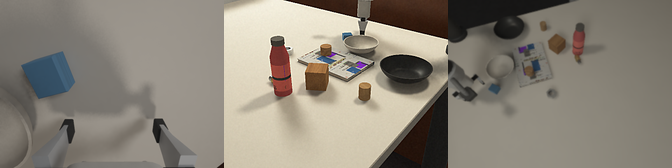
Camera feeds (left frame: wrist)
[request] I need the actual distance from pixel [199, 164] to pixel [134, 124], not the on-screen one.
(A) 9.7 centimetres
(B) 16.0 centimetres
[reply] A
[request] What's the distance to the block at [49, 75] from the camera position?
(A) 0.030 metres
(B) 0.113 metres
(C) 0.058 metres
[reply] B
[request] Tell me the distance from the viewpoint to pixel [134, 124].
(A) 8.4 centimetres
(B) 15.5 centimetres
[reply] B
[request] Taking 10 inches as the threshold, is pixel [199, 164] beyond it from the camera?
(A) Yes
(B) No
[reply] B
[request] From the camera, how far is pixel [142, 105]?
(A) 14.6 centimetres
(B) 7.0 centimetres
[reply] A
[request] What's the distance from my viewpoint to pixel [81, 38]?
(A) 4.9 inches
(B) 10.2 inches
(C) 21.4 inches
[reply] A
